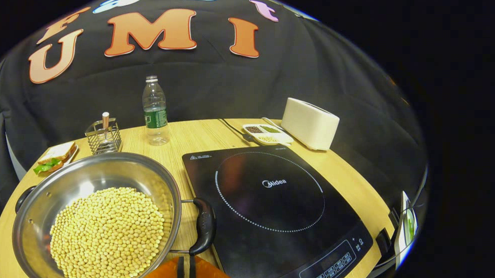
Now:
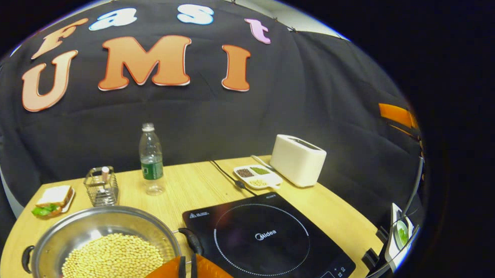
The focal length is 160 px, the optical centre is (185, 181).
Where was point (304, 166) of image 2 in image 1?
[316, 128]
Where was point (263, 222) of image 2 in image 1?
[272, 169]
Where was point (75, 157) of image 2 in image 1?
[81, 120]
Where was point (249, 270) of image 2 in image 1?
[254, 221]
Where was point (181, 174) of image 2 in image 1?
[187, 129]
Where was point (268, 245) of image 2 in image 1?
[277, 195]
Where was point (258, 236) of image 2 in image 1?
[265, 183]
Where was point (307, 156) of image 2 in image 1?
[320, 118]
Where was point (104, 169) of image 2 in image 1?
[105, 113]
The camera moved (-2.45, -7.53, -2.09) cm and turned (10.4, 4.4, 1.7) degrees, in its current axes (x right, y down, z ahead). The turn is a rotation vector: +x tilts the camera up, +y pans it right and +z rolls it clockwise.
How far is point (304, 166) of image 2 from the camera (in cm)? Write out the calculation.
Match in image 1: (316, 128)
Lens distortion: too large to triangulate
Estimated depth: about 43.6 cm
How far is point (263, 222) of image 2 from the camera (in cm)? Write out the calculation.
Match in image 1: (272, 169)
Lens distortion: too large to triangulate
Estimated depth: about 29.7 cm
